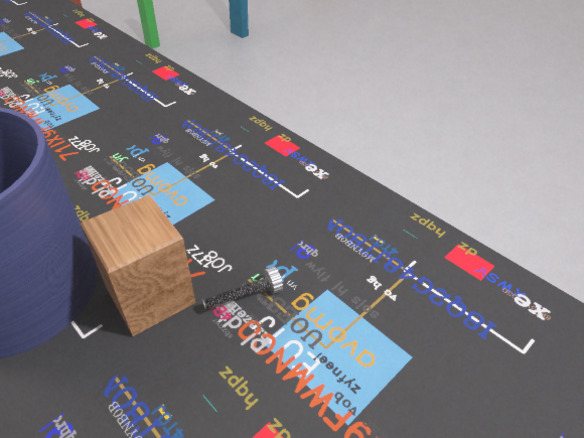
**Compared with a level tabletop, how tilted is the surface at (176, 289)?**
90 deg

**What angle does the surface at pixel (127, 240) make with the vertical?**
90 deg

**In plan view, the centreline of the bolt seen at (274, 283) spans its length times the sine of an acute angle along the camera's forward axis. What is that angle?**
26 deg

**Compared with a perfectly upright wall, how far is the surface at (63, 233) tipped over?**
0 deg

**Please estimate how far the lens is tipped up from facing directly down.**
45 deg

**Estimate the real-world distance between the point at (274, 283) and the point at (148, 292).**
7 centimeters

